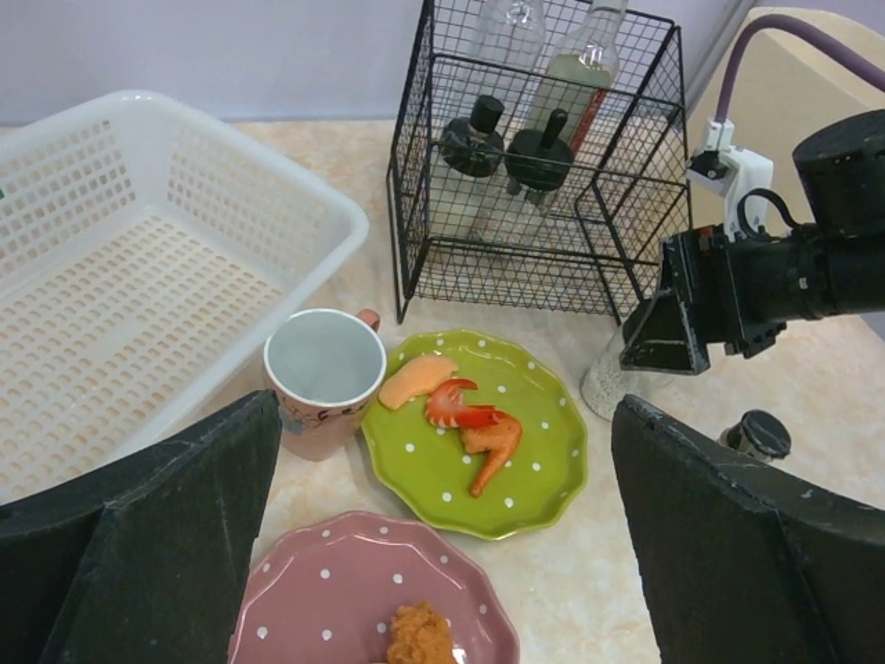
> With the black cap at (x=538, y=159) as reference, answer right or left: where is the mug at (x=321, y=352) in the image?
Left.
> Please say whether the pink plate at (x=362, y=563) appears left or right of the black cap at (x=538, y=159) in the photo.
Left.
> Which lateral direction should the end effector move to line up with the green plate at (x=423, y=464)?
Left.
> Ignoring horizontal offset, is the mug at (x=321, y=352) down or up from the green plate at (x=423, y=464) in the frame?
Up.
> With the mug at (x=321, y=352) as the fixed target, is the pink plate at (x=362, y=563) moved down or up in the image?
Up.
